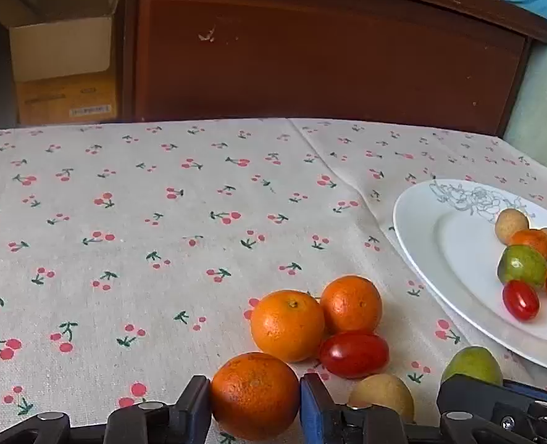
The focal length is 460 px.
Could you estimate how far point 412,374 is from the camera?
195 mm

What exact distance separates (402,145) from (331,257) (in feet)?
0.671

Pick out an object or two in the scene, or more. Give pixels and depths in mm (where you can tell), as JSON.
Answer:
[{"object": "cherry tomato", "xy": [353, 353], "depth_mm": 182}, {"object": "dark wooden cabinet", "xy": [320, 45], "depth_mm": 415}, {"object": "small brown fruit", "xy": [381, 393]}, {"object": "open cardboard box", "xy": [60, 45], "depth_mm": 458}, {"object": "mandarin", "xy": [254, 391], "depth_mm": 131}]

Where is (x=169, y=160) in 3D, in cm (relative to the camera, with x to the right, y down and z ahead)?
(-7.5, -4.6, 32.7)

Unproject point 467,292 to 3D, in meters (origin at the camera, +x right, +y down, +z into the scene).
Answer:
(0.107, 0.037, 0.237)

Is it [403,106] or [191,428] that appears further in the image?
[403,106]

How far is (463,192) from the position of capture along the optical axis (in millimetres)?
337

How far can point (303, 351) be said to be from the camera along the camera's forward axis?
181mm

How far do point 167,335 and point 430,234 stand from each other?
0.175 meters

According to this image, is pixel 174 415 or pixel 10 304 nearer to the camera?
pixel 174 415

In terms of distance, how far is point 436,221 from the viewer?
0.299 metres

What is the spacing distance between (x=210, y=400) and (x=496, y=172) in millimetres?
388

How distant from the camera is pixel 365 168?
351 millimetres

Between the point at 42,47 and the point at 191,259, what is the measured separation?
1.241 ft

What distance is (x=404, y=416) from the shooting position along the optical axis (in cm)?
15.4

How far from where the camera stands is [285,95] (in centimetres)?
43.4

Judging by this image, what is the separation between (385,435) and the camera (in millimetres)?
84

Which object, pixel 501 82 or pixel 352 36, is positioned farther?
pixel 501 82
